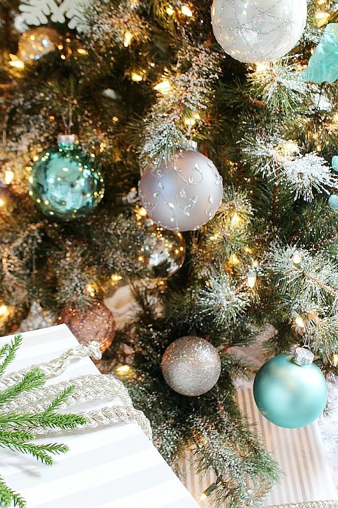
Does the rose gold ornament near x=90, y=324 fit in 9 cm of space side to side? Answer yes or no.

Yes

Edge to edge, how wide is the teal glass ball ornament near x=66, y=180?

Approx. 7.3 cm

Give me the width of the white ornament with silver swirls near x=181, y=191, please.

Approx. 7.3 cm

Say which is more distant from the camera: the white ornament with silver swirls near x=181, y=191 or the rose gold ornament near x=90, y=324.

The rose gold ornament

